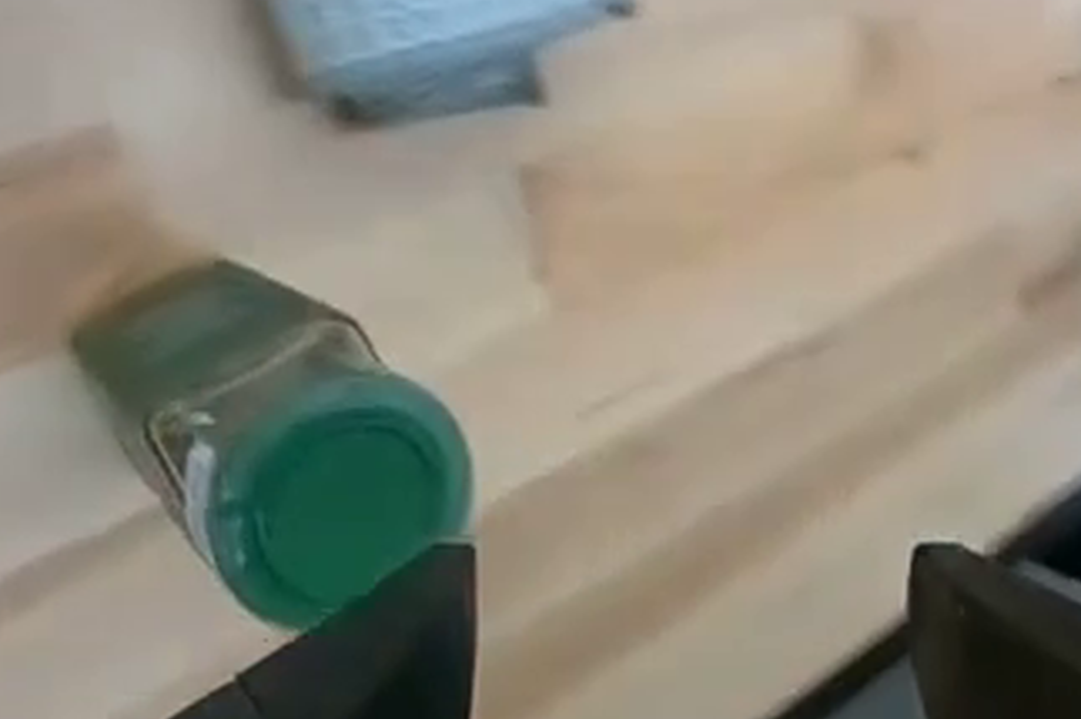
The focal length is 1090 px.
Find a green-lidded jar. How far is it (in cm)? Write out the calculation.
Location: (302, 456)
Edges: (169, 505), (375, 355)
Span in the image = √((375 − 169)² + (505 − 355)²) = 255 px
Actual span ≈ 4.1 cm
Depth = focal length × actual span ÷ span in the image = 1090 × 4.1 ÷ 255 = 17.5 cm
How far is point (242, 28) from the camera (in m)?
0.25
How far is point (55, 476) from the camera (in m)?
0.25
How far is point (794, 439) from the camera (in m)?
0.39
